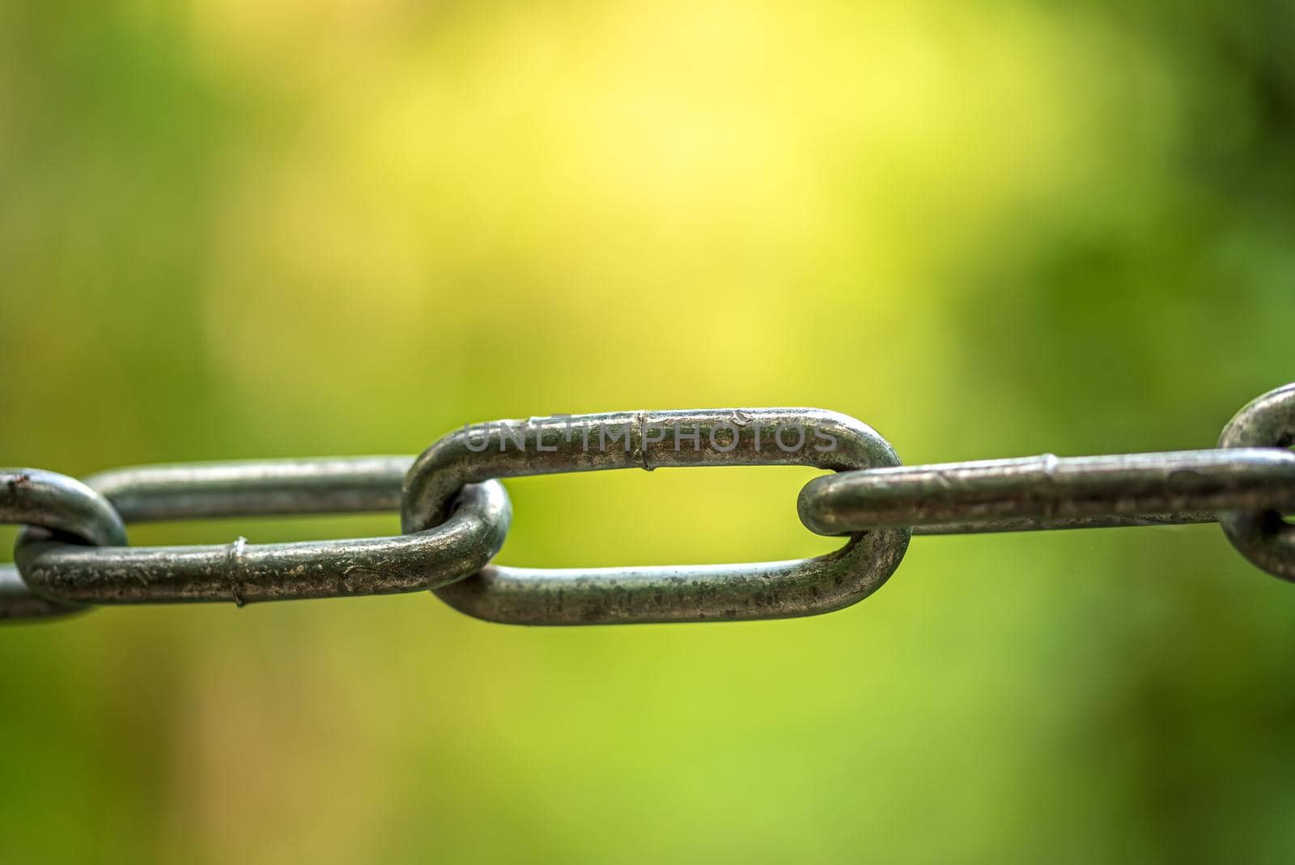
I'm about to grab the galvanized steel link seen at (651, 454). How wide is it? [centimeters] No need to be exact. Leave out the unit.
=> 2
Can u tell how long the galvanized steel link seen at (651, 454) is
[centimeters] No need to be exact. Leave out the unit.
=> 5
